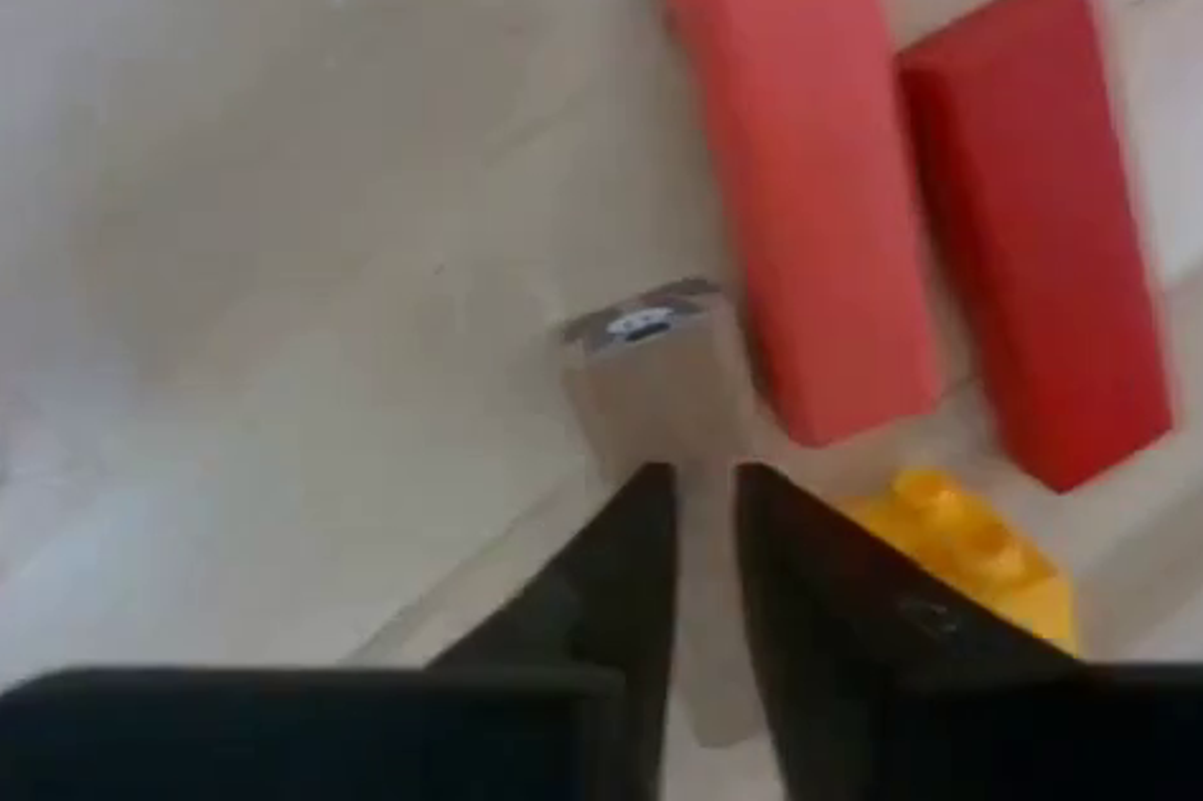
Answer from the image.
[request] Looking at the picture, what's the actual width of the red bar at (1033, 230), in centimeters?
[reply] 2.8 centimeters.
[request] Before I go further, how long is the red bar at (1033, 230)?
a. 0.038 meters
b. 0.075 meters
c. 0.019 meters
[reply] b
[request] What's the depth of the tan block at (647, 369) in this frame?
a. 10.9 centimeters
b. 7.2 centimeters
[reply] a
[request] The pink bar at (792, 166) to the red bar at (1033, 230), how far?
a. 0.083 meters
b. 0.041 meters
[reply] b
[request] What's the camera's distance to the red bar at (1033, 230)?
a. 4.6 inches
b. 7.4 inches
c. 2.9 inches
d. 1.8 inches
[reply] a
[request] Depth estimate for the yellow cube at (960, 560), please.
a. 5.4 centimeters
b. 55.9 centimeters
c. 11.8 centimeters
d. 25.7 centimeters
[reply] c
